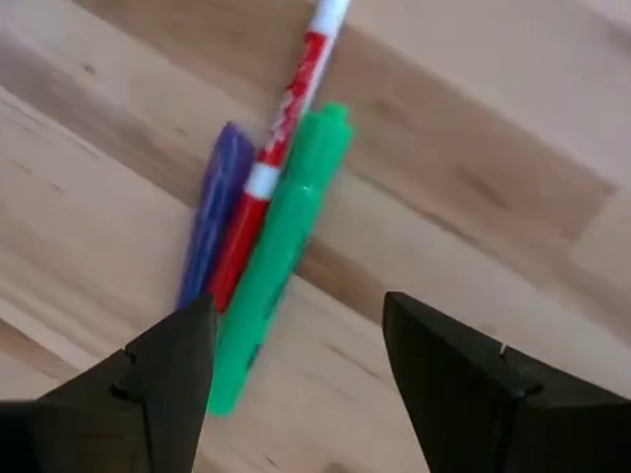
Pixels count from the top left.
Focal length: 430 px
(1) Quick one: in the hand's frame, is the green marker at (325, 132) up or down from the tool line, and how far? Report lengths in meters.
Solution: up by 0.04m
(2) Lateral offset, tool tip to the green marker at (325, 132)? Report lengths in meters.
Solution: right by 0.01m
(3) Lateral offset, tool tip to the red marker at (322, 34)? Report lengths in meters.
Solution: right by 0.01m
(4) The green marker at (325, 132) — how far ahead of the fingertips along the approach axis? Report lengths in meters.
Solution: 0.06m
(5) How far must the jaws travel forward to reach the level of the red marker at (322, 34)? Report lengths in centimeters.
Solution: 7cm
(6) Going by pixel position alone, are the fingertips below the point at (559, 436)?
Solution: no
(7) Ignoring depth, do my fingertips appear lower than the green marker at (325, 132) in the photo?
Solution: yes
